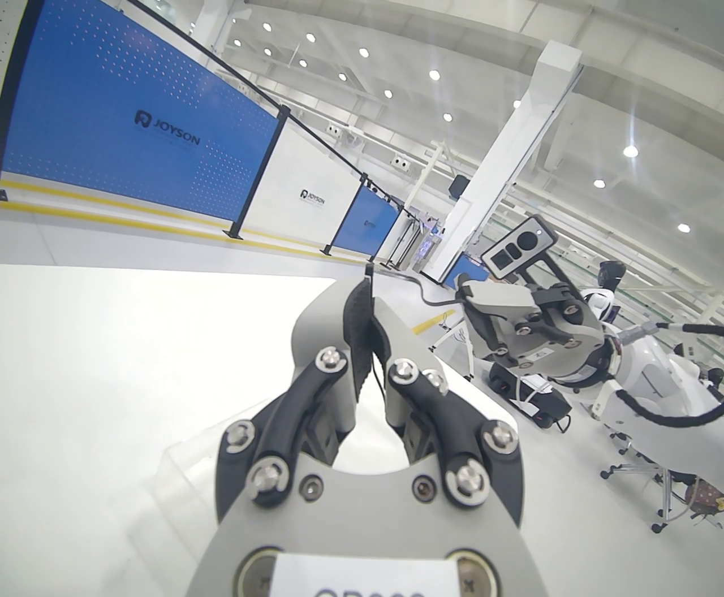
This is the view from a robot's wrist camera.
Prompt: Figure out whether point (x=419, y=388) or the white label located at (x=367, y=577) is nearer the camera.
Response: The white label located at (x=367, y=577).

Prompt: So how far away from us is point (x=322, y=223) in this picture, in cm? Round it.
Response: 321 cm.

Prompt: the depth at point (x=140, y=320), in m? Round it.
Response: 0.29 m.

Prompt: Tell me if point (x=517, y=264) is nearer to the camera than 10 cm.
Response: No.

